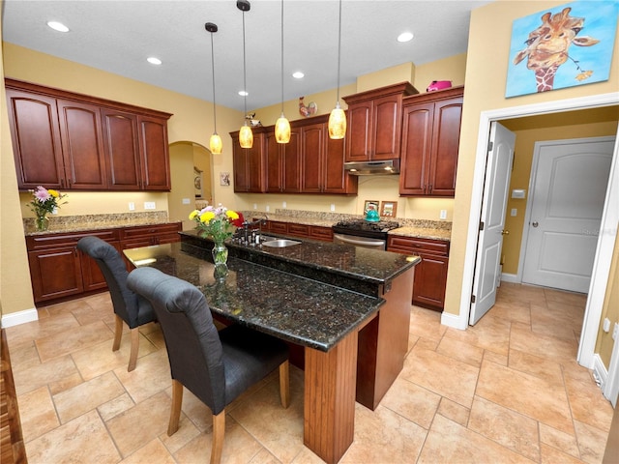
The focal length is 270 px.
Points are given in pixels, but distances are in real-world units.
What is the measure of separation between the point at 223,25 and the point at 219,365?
10.5ft

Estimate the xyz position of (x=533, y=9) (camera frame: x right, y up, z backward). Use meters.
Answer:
(1.85, 1.85, -2.21)

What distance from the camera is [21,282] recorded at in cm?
281

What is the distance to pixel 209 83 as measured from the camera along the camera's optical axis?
4238 millimetres

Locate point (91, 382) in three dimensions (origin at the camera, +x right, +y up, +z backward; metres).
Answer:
(-1.63, -1.12, -2.00)

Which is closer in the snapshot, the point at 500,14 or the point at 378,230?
the point at 500,14

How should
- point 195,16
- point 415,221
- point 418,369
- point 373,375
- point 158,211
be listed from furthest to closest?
1. point 158,211
2. point 415,221
3. point 195,16
4. point 418,369
5. point 373,375

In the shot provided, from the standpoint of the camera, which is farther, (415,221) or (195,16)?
(415,221)

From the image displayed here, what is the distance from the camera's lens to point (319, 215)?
16.0 ft

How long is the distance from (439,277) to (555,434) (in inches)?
62.3

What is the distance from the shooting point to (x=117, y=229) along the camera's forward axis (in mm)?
3572

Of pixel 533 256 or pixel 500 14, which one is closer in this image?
pixel 500 14

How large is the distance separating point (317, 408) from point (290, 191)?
380 cm

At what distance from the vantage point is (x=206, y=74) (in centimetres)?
391

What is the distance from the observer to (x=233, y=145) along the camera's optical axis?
5.50 m

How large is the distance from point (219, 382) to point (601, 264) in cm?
290

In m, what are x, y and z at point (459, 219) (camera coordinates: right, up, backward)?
(1.55, 0.12, -2.75)

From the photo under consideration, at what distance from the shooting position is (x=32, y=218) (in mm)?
3348

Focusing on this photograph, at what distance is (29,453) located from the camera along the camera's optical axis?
4.79 feet

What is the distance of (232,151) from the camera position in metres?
5.56

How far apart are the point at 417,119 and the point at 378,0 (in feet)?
4.27

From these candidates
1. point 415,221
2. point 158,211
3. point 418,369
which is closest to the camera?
point 418,369

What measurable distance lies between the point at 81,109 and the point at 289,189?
9.90 ft
